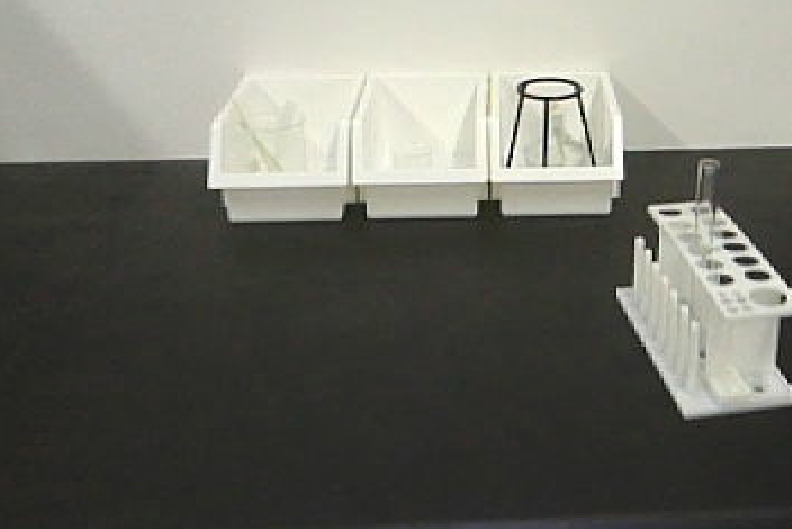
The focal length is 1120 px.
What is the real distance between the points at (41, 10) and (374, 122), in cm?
44.0
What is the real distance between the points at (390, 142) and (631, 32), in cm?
34.3
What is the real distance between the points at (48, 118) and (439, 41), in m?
0.525
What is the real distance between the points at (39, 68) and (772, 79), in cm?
94.8
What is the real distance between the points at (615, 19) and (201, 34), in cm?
52.8
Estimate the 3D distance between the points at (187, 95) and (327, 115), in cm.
18.5
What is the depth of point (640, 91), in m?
1.481
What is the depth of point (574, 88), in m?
1.454
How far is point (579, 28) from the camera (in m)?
1.440
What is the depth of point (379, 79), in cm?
145.4
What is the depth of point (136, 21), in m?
1.427
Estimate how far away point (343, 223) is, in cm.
129.5
